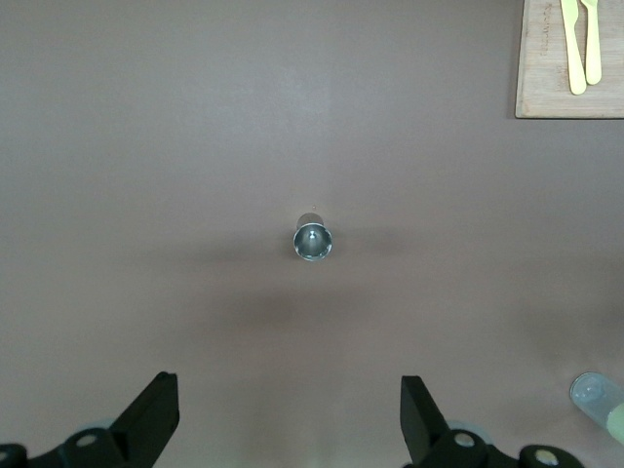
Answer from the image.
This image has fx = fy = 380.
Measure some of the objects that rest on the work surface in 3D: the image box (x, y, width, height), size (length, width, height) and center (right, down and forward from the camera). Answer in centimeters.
small metallic cup: [293, 213, 39, 48], [4.7, 4.6, 10.6], [-0.3, 0.0, 52.9] cm

